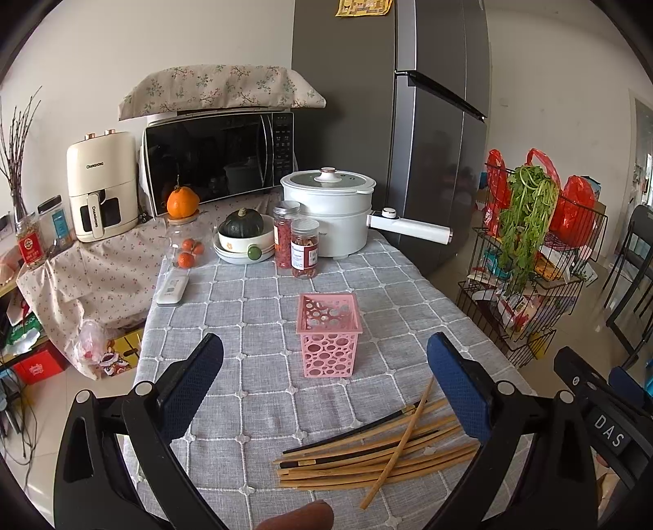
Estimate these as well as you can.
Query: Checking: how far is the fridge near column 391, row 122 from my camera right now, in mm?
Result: Its depth is about 638 mm.
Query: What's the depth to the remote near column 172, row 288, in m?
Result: It's about 0.461 m away.
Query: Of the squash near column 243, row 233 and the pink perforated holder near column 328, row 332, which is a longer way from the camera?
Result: The farther one is the squash.
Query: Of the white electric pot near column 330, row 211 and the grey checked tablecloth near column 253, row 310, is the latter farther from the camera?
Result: No
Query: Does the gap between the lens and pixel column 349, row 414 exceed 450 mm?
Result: No
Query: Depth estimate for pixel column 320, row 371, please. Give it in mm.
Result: Depth: 331 mm.
